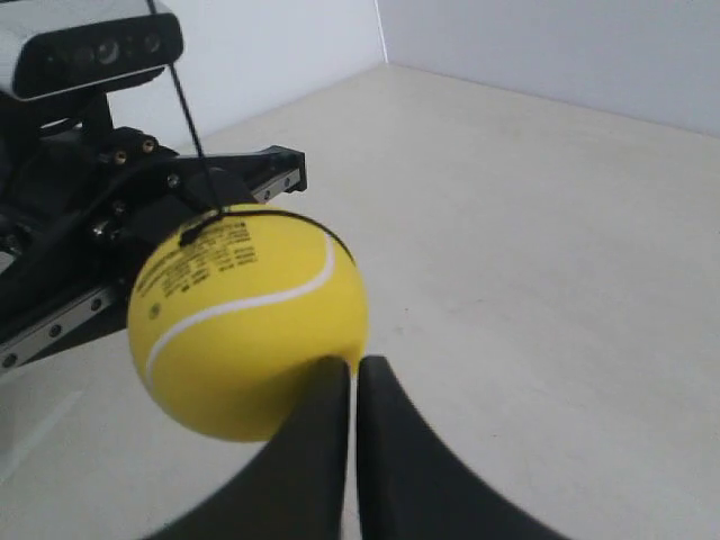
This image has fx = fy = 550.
Q: For a student exercise: find the displacement, in the gripper frame, from the fingertips to the ball.
A: Left by 25 millimeters / up by 19 millimeters / forward by 2 millimeters.
